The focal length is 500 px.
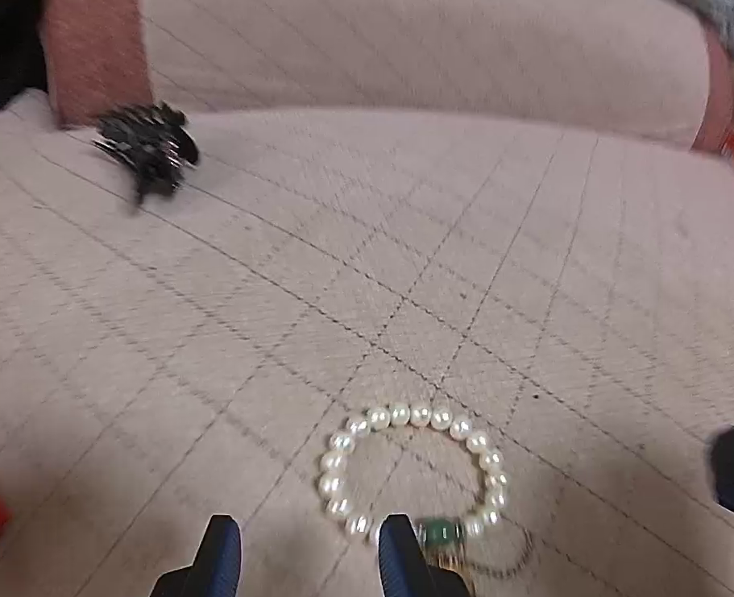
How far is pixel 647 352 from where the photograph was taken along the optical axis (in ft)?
0.83

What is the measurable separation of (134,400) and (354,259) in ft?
0.43

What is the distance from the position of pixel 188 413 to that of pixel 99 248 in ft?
0.40

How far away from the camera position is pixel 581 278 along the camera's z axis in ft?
0.93

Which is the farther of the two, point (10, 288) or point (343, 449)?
point (10, 288)

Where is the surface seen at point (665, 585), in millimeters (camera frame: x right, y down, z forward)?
(137, 115, 162)

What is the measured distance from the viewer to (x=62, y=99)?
0.37 metres

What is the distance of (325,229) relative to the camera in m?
0.27

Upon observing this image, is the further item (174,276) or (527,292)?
(527,292)

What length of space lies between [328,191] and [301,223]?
0.04 meters

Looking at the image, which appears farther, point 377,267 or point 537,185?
point 537,185

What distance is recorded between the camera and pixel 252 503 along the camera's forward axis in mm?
163

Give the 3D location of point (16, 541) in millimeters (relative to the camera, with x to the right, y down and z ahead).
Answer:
(-130, 84, 133)

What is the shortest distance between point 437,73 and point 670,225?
0.792 feet

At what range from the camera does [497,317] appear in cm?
24.7

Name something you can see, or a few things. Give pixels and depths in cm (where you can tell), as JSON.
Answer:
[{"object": "quilted pink sofa seat", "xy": [477, 282], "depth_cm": 26.3}, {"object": "pearl bracelet", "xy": [416, 478]}, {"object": "backrest", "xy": [396, 25], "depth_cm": 39.1}]

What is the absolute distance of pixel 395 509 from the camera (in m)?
0.17

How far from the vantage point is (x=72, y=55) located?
1.118ft
